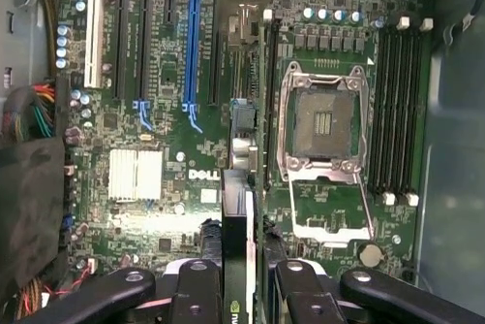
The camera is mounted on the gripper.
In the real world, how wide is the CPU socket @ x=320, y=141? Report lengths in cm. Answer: 7.5 cm.
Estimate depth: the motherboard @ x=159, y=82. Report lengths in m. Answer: 0.326 m.
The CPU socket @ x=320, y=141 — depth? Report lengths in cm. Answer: 32.9 cm.
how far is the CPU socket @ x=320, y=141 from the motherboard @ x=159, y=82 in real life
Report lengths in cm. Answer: 14.7 cm.
